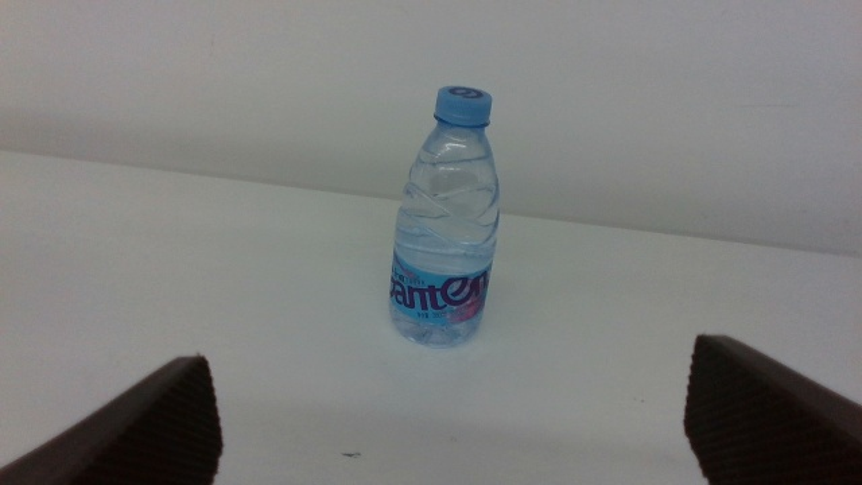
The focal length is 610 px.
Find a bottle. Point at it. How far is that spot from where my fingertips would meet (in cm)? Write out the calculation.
Where the fingertips would meet: at (458, 409), depth ≈ 11.9 cm
Bottle: at (447, 221), depth ≈ 34.6 cm
Forward = object depth − fingertip depth = 34.6 − 11.9 = 22.7 cm
Right of the fingertips ≈ 0.8 cm
Down from the fingertips ≈ -4.6 cm
Total distance = √(forward² + right² + down²) = √(22.7² + 0.8² + (-4.6)²) = 23.2 cm
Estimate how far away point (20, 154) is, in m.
0.575
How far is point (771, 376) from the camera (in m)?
0.095
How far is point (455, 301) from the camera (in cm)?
36.4
